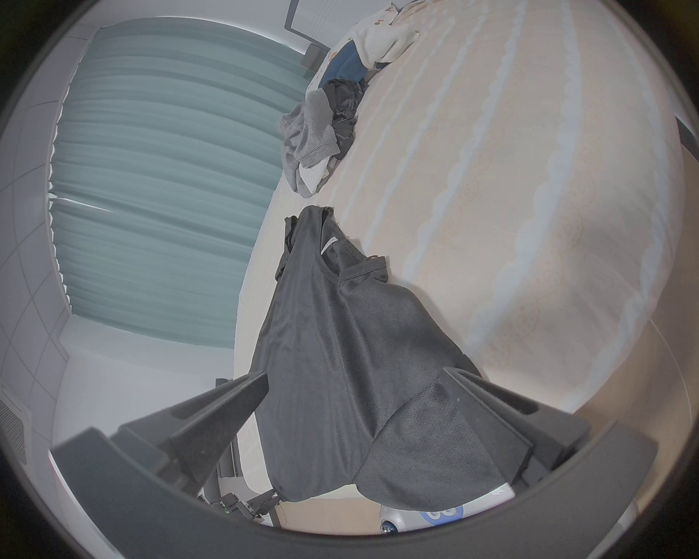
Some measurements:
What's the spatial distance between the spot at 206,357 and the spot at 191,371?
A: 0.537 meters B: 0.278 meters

B

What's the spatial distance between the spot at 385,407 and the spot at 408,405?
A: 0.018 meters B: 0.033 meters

B

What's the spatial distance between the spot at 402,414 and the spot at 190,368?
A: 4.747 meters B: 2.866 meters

B

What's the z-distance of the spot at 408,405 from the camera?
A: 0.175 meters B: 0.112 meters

B

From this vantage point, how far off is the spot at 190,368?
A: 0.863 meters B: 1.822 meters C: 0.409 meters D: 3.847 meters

B

